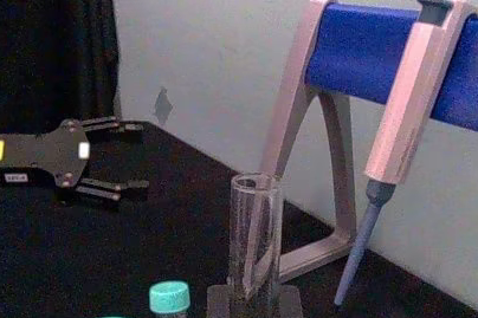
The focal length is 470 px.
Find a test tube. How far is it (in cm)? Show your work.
Pixel: (246, 280)
Endpoints: (229, 282), (278, 284)
Span in the image = √((278 - 229)² + (284 - 282)²) = 49 px
Physical span ≈ 1.5 cm
Distance from the camera = focal length · physical span / span in the image = 470 · 1.5 / 49 = 14.4 cm
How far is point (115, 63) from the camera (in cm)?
100.9
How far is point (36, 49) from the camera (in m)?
0.947
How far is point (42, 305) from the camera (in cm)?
41.7
